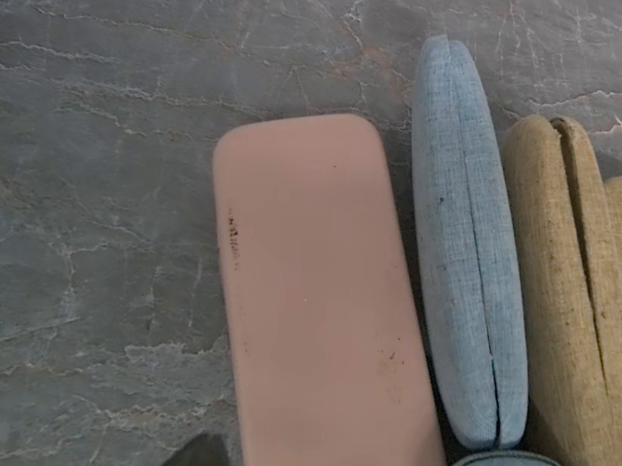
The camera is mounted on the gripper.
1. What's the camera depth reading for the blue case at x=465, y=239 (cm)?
18.2 centimeters.
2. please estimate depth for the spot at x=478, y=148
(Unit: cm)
18.9 centimeters.
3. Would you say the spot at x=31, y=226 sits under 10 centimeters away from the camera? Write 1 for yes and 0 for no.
0
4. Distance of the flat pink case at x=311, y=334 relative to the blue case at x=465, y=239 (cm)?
6.6 centimeters.
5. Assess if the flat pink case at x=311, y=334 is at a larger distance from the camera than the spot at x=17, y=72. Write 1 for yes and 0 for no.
0
